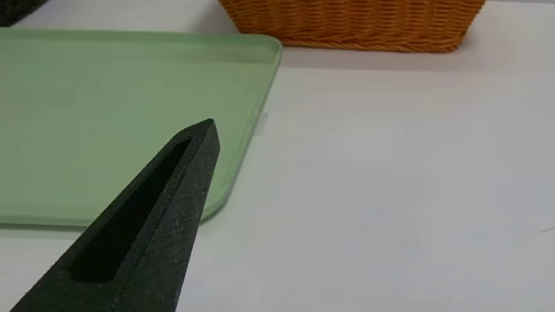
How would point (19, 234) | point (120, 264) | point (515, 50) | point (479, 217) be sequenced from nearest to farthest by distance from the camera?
point (120, 264) < point (479, 217) < point (19, 234) < point (515, 50)

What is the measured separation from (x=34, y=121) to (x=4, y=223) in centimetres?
11.6

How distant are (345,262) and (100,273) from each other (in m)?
0.194

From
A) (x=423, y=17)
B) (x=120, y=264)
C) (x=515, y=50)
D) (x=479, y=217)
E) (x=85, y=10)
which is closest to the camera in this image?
(x=120, y=264)

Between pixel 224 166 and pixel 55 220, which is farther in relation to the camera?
pixel 224 166

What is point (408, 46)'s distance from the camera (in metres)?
0.463

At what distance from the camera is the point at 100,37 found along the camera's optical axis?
0.526 m

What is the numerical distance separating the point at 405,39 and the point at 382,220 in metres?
0.237

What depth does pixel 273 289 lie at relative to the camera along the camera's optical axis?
0.835 feet

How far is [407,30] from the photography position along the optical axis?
1.472 feet

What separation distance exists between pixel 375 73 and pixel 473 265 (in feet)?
0.757

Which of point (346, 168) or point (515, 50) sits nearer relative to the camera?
point (346, 168)

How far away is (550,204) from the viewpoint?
0.919 ft

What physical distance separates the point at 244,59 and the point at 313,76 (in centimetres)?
7.4

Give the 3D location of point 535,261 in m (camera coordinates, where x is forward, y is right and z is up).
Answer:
(0.247, 0.140, -0.058)

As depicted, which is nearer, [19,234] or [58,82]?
[19,234]

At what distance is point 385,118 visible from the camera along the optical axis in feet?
1.228

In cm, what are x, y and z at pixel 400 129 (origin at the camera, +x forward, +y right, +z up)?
(36.1, 9.4, 2.0)

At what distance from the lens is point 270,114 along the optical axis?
1.292 ft

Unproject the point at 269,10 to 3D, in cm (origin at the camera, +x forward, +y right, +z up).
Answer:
(46.2, -0.6, 13.6)

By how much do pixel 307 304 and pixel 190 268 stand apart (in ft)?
0.223

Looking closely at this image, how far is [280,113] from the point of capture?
1.288 ft

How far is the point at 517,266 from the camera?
0.805ft
